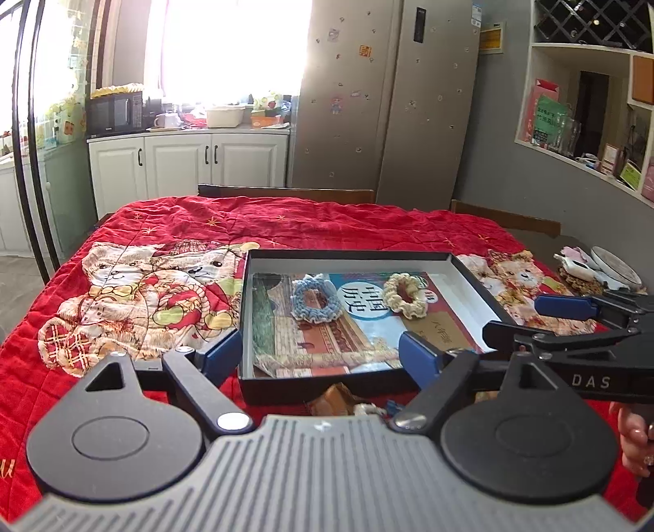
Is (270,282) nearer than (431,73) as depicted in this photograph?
Yes

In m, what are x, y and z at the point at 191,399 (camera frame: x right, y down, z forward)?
(-0.034, 0.036, 0.068)

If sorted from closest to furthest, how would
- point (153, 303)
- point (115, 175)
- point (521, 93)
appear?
point (153, 303) → point (521, 93) → point (115, 175)

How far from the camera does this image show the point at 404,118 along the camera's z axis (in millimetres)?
1369

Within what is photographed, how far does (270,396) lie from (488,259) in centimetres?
49.2

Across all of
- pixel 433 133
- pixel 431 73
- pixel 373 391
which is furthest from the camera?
pixel 433 133

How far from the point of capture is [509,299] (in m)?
0.433

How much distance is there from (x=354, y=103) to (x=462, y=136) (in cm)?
63.5

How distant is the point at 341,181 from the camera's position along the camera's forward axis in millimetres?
1496

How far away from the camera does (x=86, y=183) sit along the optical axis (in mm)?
1646

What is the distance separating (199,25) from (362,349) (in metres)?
2.381

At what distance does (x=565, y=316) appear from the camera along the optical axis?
189mm

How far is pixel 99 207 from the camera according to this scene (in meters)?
1.687

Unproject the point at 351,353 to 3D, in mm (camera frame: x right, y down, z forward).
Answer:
(29, 99, 310)

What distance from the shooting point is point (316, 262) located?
16.87 inches

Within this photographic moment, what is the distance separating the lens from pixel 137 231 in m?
0.494

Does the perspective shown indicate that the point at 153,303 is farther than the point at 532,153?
No

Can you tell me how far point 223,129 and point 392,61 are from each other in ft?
3.361

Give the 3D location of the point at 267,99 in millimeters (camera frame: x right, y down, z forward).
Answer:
(-361, -1033, 1742)

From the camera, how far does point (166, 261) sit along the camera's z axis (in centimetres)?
42.6

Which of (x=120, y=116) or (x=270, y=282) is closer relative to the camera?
(x=270, y=282)

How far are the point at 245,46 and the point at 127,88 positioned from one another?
0.874m

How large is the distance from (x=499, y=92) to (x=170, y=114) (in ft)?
6.274
